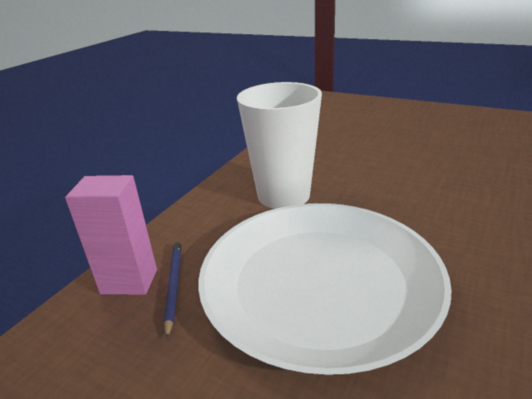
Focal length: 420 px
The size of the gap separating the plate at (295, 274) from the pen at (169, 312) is 2.1cm.
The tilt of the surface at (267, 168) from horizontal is 84°.
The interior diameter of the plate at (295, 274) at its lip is 16.9cm.
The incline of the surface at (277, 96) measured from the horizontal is 84°.
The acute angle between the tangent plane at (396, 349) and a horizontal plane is 34°.
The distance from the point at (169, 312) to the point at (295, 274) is 9.6cm.
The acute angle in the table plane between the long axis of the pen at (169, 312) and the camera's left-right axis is 84°.
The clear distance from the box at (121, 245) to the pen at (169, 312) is 1.1cm.
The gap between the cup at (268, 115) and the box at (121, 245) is 11.4cm.
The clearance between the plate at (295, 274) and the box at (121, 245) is 4.1cm.
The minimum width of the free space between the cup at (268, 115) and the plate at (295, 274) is 1.6cm.
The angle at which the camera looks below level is 31°.
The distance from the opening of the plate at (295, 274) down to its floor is 1.3cm.
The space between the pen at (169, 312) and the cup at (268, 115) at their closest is 9.3cm.
